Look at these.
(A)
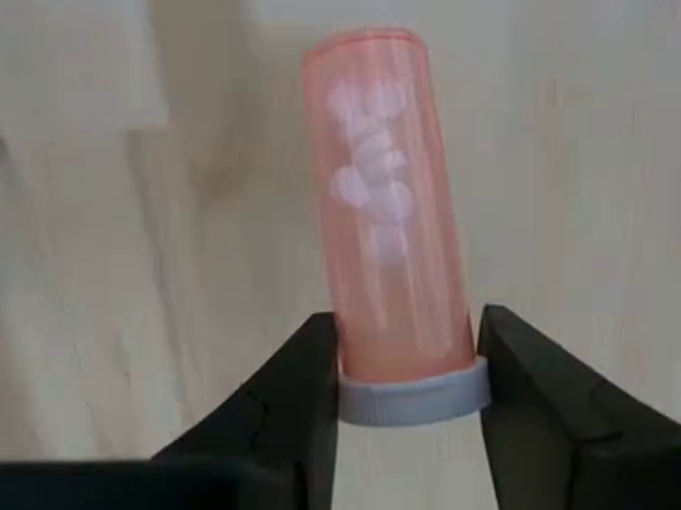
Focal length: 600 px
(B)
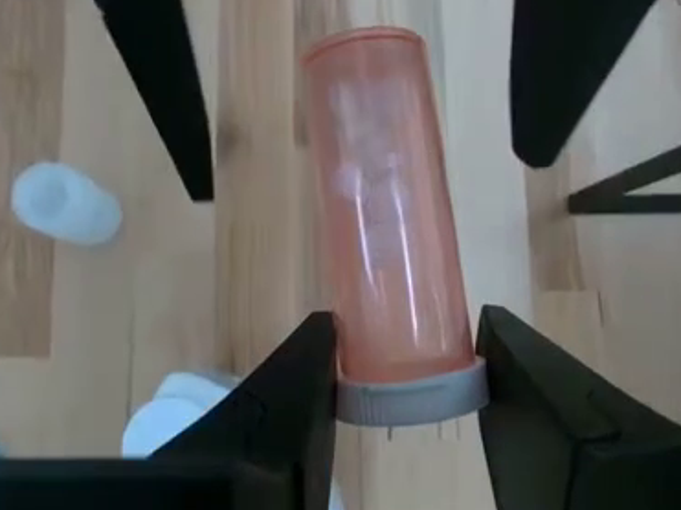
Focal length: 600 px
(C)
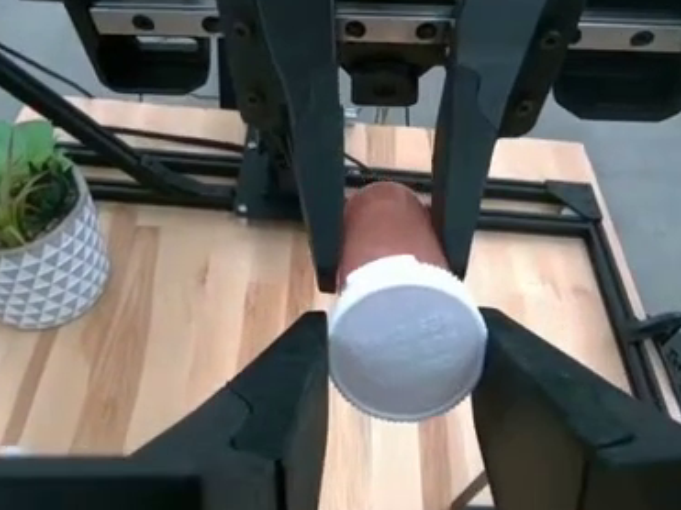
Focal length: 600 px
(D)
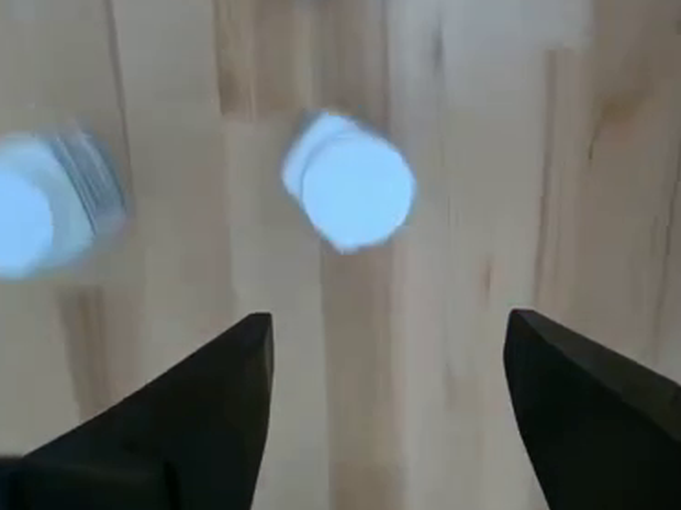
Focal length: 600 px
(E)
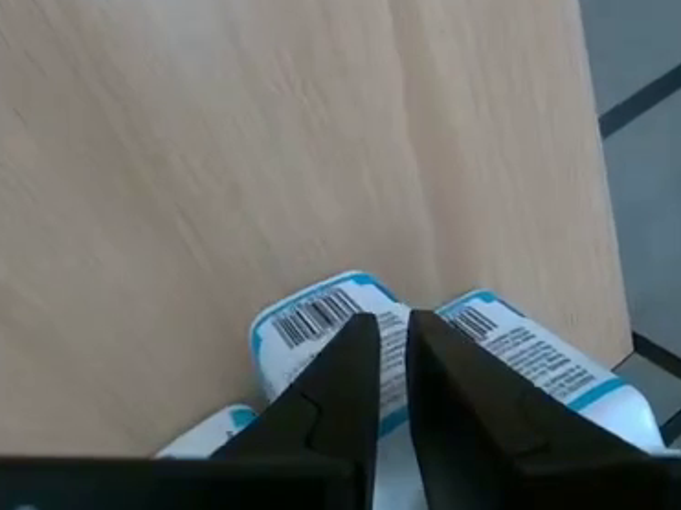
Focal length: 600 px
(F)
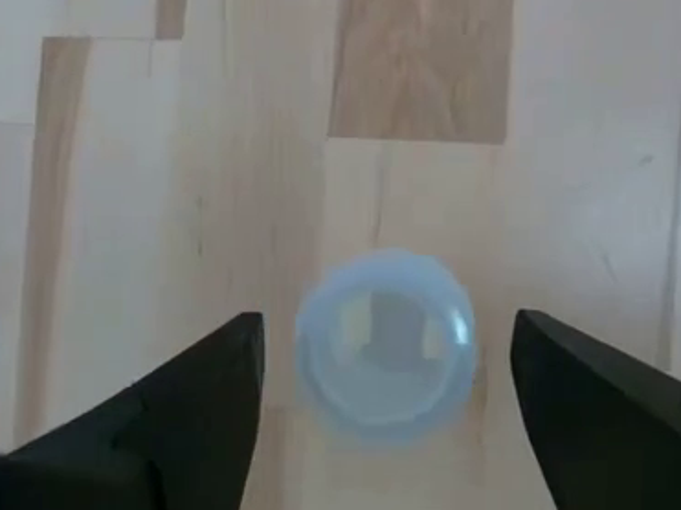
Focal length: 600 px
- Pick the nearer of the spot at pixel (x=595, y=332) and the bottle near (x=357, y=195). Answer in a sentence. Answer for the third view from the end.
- Looking at the spot at pixel (x=595, y=332) and the bottle near (x=357, y=195), what sits nearer the lens is the bottle near (x=357, y=195).
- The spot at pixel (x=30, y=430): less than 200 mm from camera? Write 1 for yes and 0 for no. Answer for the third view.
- 0
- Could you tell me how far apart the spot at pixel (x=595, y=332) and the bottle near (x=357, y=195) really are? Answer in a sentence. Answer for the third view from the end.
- distance from the spot at pixel (x=595, y=332) to the bottle near (x=357, y=195) is roughly 190 mm
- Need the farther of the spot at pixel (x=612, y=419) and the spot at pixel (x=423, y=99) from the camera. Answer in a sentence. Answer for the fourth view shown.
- Of the spot at pixel (x=612, y=419) and the spot at pixel (x=423, y=99), the one farther from the camera is the spot at pixel (x=423, y=99).
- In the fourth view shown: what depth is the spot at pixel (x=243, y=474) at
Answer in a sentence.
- In camera coordinates, the spot at pixel (x=243, y=474) has a depth of 86 mm.
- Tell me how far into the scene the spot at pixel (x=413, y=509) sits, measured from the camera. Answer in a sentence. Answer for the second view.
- From the lens, the spot at pixel (x=413, y=509) is about 319 mm away.
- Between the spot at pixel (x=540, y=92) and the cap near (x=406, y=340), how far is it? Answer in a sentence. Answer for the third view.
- The distance separating the cap near (x=406, y=340) and the spot at pixel (x=540, y=92) is roughly 104 mm.
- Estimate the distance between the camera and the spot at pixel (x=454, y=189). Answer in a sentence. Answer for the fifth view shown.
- The picture puts the spot at pixel (x=454, y=189) at a depth of 168 mm.
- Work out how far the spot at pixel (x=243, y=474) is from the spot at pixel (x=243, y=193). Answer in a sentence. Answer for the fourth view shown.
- The straight-line distance between the spot at pixel (x=243, y=474) and the spot at pixel (x=243, y=193) is 215 mm.
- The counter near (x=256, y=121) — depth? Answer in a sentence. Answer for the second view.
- Measured from the camera, the counter near (x=256, y=121) is 338 mm away.
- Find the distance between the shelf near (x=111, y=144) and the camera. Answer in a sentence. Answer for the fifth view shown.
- From where the picture was taken, the shelf near (x=111, y=144) is about 121 mm away.
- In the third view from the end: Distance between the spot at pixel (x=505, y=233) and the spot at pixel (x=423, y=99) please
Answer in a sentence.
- The distance of the spot at pixel (x=505, y=233) from the spot at pixel (x=423, y=99) is about 81 mm.
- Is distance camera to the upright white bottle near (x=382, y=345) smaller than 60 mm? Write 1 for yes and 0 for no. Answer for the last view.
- 0
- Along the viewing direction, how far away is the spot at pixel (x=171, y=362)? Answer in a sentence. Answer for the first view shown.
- The estimated depth of the spot at pixel (x=171, y=362) from the camera is 321 mm.
